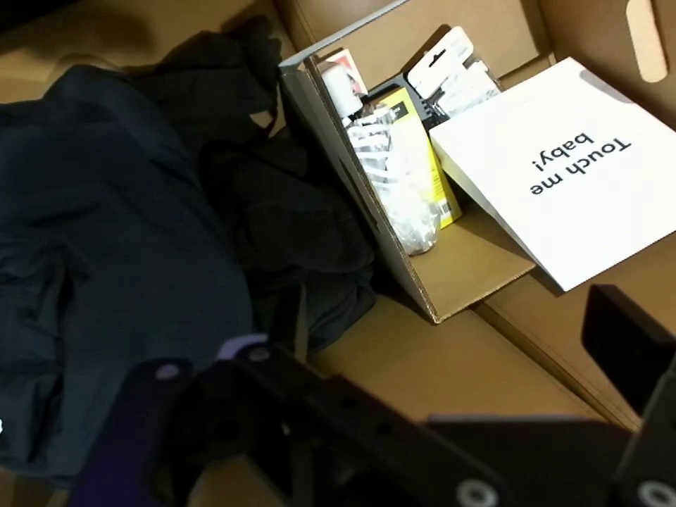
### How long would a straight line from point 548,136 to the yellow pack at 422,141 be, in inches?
About 6.6 inches.

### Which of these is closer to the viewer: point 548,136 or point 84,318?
Point 84,318.

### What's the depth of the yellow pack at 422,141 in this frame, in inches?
About 28.5 inches.

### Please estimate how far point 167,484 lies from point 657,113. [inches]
About 29.0 inches.

